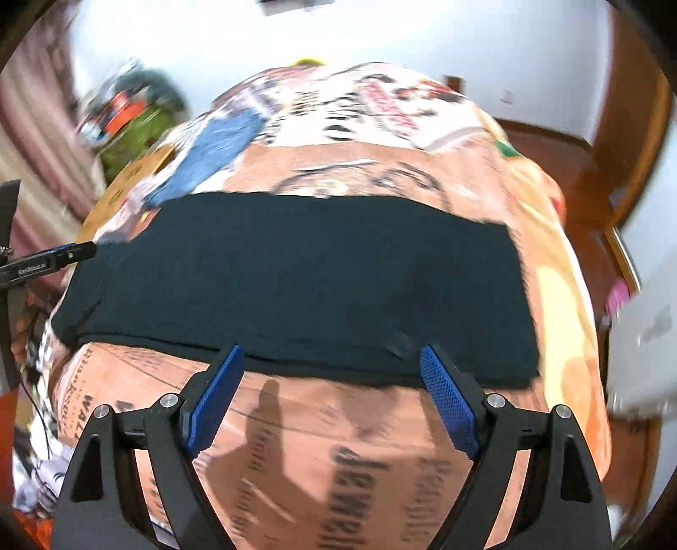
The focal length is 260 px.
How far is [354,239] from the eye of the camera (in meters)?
0.222

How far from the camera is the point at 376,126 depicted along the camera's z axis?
381 mm

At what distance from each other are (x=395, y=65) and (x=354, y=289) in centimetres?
66.2

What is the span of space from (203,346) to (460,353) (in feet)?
0.620

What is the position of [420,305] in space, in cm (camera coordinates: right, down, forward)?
(6.6, 1.8, 18.6)

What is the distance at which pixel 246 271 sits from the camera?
0.211 meters

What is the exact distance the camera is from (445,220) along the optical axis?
24.6 cm

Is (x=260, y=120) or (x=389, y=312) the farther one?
(x=260, y=120)

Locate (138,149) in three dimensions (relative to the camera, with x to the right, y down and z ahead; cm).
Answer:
(-116.9, -79.8, 111.2)

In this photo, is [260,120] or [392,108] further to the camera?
[260,120]

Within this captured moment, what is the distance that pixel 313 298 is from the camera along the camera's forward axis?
192 mm

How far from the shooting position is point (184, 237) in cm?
24.9

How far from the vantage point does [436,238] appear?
0.752 ft

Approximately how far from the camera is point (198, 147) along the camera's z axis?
52.0cm

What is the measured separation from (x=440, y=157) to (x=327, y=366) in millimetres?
344

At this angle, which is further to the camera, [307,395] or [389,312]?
[389,312]

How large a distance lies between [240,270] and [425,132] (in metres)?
0.370

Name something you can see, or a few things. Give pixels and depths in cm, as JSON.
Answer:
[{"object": "printed orange-and-cream newspaper-pattern bedspread", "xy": [338, 456], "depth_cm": 11.7}, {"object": "dark navy cloth pants", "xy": [295, 279], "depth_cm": 20.3}]
